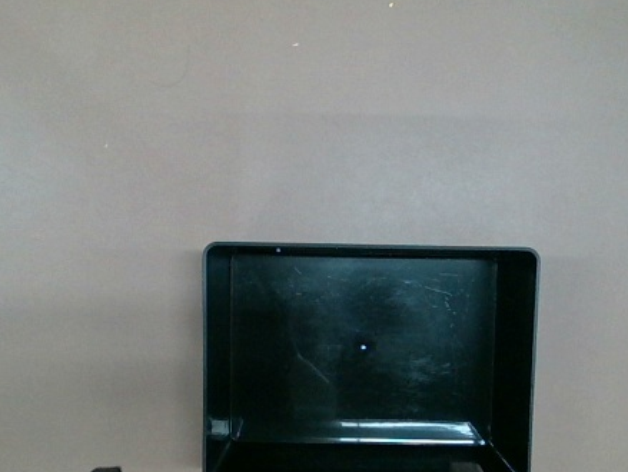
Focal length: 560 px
The spot at 615,20 — depth?
[1] 622 mm
[2] 433 mm
[3] 301 mm
[4] 209 mm
Answer:
[1] 622 mm
Please estimate how far the spot at 241,316 lies from the spot at 216,295.
[1] 63 mm
[2] 103 mm
Answer:
[1] 63 mm
Straight-line distance, the spot at 23,83 to the spot at 0,180?
[1] 114 mm
[2] 63 mm
[3] 35 mm
Answer:
[1] 114 mm
Please tell me the depth of the spot at 211,419 as seen from the camera.
[1] 812 mm
[2] 270 mm
[3] 563 mm
[4] 390 mm
Answer:
[3] 563 mm
Length of the straight line joining the spot at 615,20 and the spot at 166,356?
[1] 368 mm
[2] 1095 mm
[3] 635 mm
[4] 213 mm
Answer:
[3] 635 mm
Give me the depth of the spot at 23,83.
[1] 297 mm
[2] 643 mm
[3] 437 mm
Answer:
[2] 643 mm
